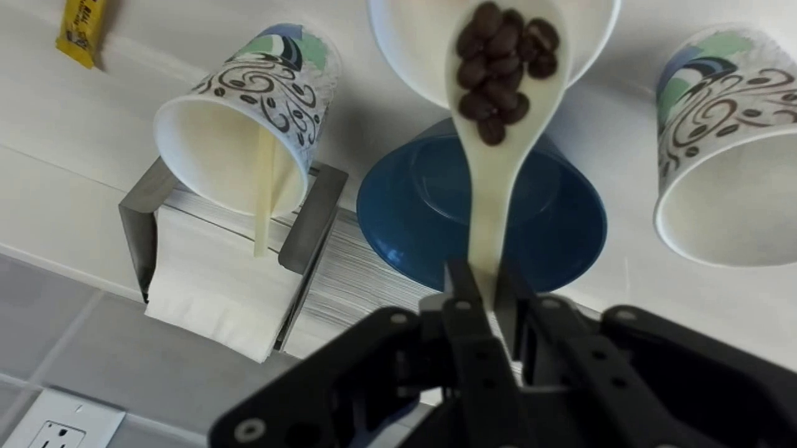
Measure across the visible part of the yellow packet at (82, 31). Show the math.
Actual span ≈ 2.8 cm
Edges: (61, 27), (99, 34)
Span in pixels = sqrt((99 - 61)^2 + (34 - 27)^2) = 39 px
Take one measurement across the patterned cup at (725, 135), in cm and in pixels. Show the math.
Actual span ≈ 13.3 cm
Edges: (725, 25), (725, 266)
Span in pixels = 266 - 25 = 241 px
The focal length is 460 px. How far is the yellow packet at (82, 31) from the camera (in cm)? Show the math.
Depth = focal length * actual span / span in pixels = 460 * 2.8 / 39 = 33.0 cm
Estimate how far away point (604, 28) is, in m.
0.158
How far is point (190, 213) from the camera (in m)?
0.350
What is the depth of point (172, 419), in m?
0.409
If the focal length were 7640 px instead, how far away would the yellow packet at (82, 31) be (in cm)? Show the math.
Depth = focal length * actual span / span in pixels = 7640 * 2.8 / 39 = 548.5 cm
